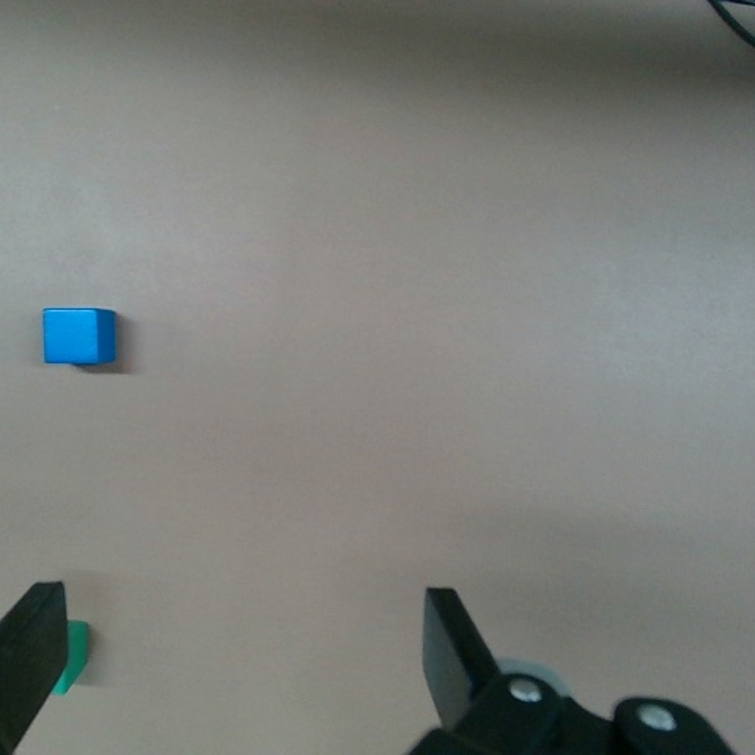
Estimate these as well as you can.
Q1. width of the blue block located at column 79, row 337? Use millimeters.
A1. Somewhere near 63 mm.

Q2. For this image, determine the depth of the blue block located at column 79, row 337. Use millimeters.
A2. That's 548 mm.

